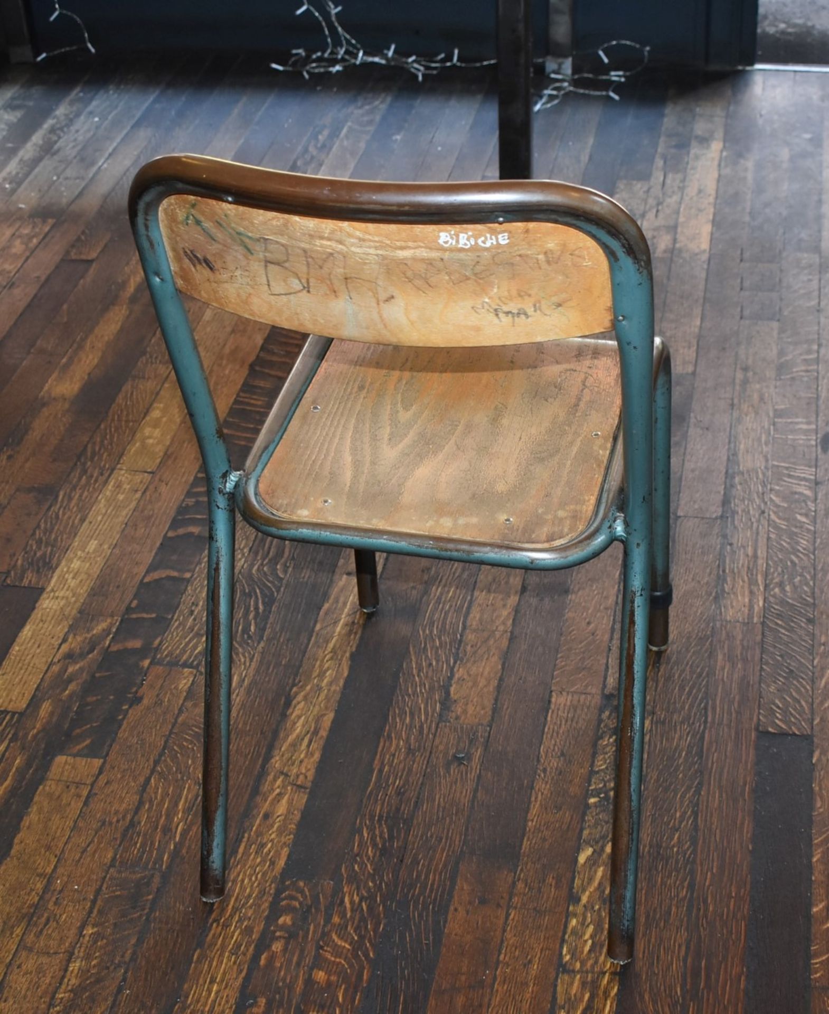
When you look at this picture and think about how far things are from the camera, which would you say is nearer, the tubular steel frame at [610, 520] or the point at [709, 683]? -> the tubular steel frame at [610, 520]
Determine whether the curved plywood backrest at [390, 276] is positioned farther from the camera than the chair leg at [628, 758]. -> no
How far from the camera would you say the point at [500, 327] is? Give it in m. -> around 1.675 m
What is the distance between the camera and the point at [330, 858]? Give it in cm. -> around 212.5 cm
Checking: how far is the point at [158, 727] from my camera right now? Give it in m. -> around 2.276 m
